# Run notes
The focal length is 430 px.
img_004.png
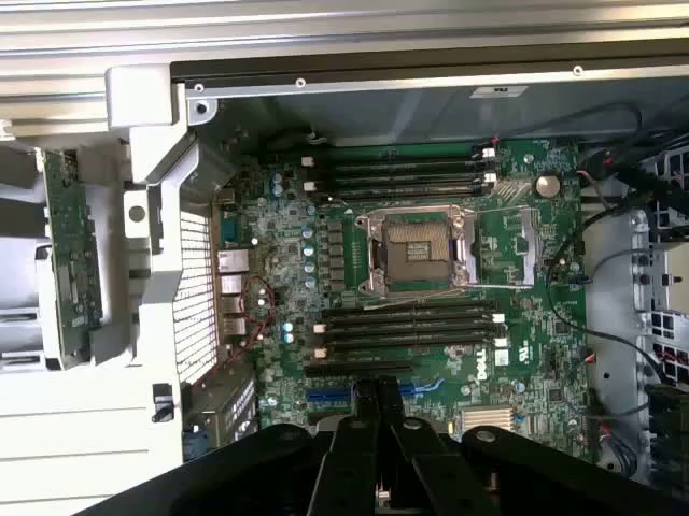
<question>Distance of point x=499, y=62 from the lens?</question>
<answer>Point x=499, y=62 sits about 206 mm away.</answer>
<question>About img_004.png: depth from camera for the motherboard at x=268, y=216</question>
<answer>Estimated at 358 mm.</answer>
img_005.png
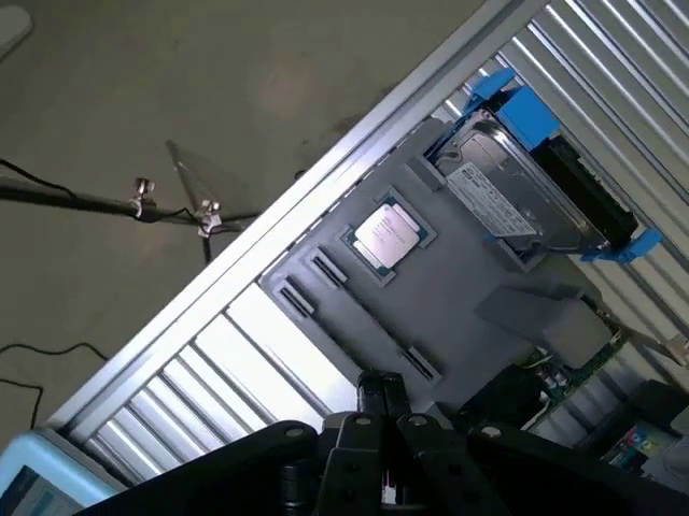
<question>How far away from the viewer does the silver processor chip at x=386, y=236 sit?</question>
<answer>343 mm, roughly.</answer>
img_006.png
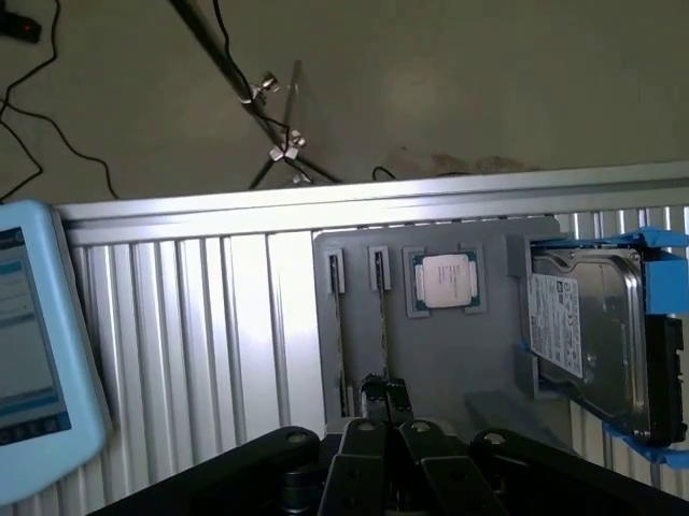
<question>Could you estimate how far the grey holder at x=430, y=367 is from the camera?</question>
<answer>Approximately 354 mm.</answer>
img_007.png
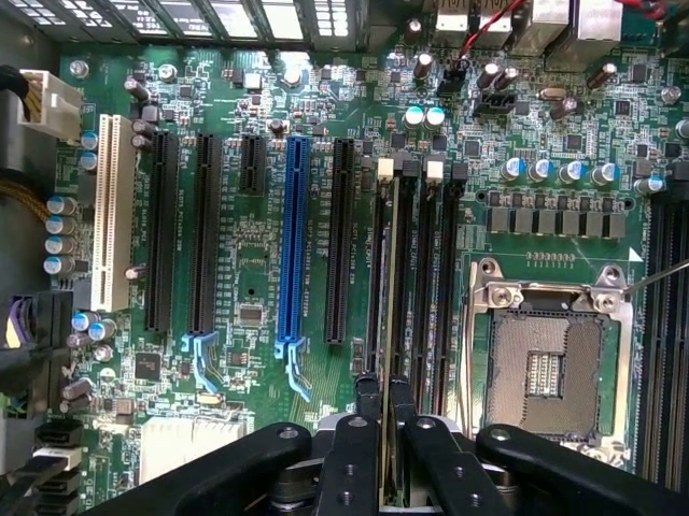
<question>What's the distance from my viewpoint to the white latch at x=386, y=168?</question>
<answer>Estimated at 174 mm.</answer>
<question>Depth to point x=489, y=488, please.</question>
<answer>I'd say 77 mm.</answer>
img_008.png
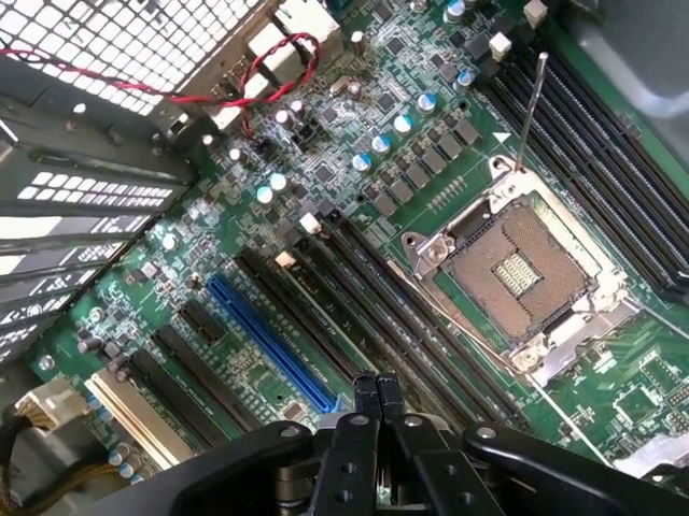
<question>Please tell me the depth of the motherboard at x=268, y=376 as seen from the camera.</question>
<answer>Somewhere near 225 mm.</answer>
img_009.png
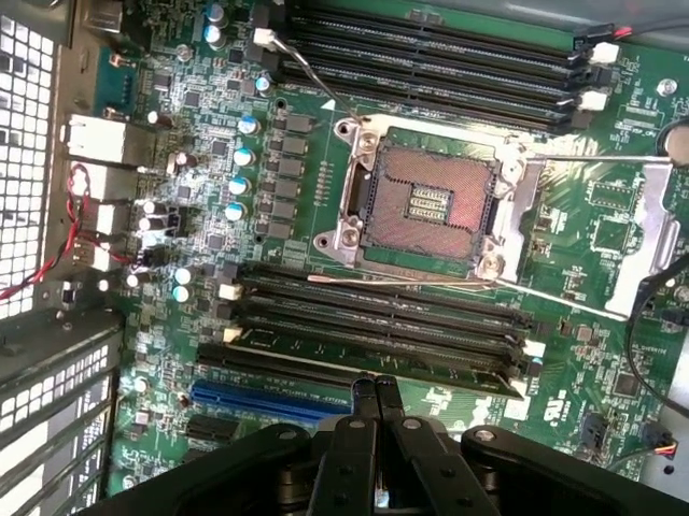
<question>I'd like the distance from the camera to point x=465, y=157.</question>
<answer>About 202 mm from the camera.</answer>
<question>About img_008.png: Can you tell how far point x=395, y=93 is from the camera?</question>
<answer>Its depth is about 205 mm.</answer>
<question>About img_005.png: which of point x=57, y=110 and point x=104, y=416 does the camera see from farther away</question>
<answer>Point x=57, y=110 is further away.</answer>
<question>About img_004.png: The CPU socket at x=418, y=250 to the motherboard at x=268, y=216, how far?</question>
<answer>Around 129 mm, point to point.</answer>
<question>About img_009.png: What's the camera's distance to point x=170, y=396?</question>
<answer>That's 226 mm.</answer>
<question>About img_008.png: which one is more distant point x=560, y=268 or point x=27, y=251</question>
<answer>It's point x=560, y=268.</answer>
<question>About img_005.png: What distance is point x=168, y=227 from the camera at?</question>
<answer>The camera is 1244 mm from point x=168, y=227.</answer>
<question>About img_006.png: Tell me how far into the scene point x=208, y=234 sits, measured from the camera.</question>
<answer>Close to 362 mm.</answer>
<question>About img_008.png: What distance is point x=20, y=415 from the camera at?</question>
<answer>Estimated at 193 mm.</answer>
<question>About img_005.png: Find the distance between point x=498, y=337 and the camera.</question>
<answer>I'd estimate 357 mm.</answer>
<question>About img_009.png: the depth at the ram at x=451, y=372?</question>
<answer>That's 201 mm.</answer>
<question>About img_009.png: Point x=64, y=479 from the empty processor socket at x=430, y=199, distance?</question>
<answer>Straight line: 218 mm.</answer>
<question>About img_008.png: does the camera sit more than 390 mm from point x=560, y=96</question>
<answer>No.</answer>
